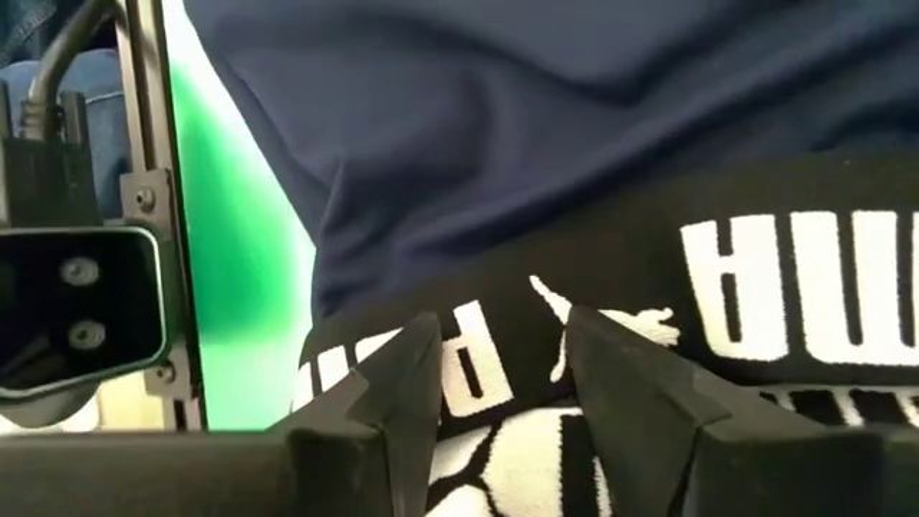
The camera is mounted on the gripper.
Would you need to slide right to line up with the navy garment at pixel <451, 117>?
no
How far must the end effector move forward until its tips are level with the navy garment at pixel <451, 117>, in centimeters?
That'd be 2.0 cm.
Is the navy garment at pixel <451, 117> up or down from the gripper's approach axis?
Move up.
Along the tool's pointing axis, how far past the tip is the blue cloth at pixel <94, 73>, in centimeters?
6.8 cm forward.
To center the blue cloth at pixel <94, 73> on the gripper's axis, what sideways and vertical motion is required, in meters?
Move the gripper 0.132 m left and 0.060 m up.
